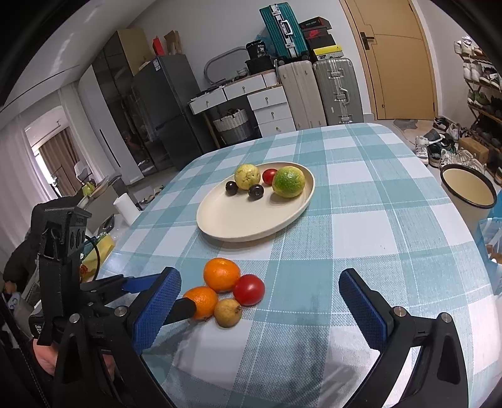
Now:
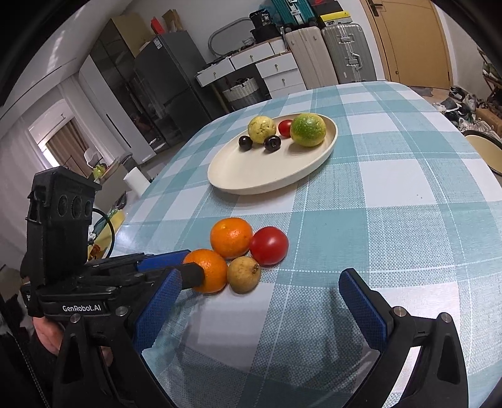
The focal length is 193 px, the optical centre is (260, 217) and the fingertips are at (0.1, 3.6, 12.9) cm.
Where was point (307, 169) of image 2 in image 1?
[285, 223]
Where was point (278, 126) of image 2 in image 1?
[262, 174]
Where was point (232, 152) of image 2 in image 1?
[219, 196]
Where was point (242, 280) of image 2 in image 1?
[227, 318]
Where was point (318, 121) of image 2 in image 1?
[298, 176]
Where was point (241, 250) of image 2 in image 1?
[229, 286]
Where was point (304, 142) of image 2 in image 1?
[284, 194]
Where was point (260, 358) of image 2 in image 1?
[241, 379]
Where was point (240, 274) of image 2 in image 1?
[226, 313]
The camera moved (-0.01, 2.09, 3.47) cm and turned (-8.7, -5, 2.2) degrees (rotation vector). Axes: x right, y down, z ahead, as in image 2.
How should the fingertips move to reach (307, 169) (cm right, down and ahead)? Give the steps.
Match in image 1: (285, 223)
Lens distortion: too large to triangulate
Depth by eye ≈ 19.1 cm
Right of the camera ≈ 4.9 cm
Down from the camera ≈ -5.0 cm
From the fingertips = (right, down, depth) − fingertips = (4.9, -5.0, 19.1) − (0.1, 3.6, 12.9) = (4.8, -8.6, 6.2) cm
Would the fingertips close on that exact spot? no
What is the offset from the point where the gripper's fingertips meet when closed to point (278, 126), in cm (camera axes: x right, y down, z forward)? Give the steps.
Match in image 1: (262, 174)
Lens distortion: too large to triangulate
Depth by eye ≈ 29.2 cm
Right of the camera ≈ 3.1 cm
Down from the camera ≈ -15.1 cm
From the fingertips = (right, down, depth) − fingertips = (3.1, -15.1, 29.2) − (0.1, 3.6, 12.9) = (3.0, -18.7, 16.3) cm
Would the fingertips close on that exact spot? no
